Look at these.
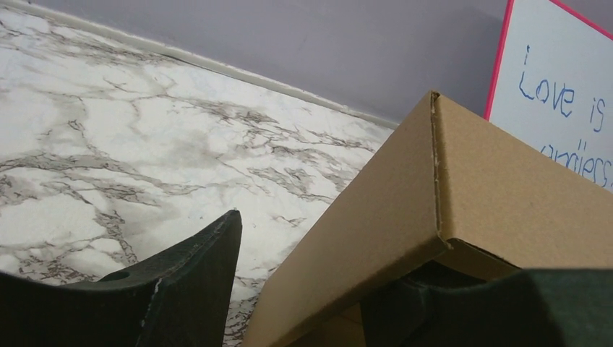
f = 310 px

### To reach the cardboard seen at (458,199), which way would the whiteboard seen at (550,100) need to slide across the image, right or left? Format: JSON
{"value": "left"}

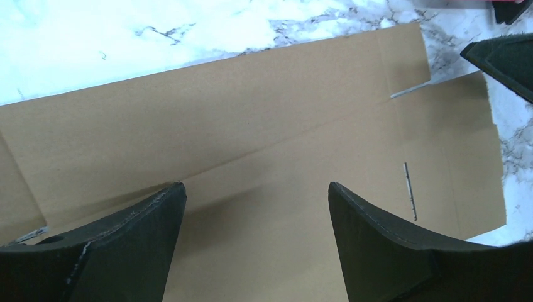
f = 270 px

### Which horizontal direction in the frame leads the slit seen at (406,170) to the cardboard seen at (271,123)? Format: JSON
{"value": "left"}

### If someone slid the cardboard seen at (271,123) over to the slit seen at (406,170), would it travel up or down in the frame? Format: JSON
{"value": "down"}

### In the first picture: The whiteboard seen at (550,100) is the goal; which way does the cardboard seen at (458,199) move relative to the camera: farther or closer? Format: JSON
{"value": "farther"}

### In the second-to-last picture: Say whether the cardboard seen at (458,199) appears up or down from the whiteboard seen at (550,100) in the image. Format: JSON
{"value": "down"}

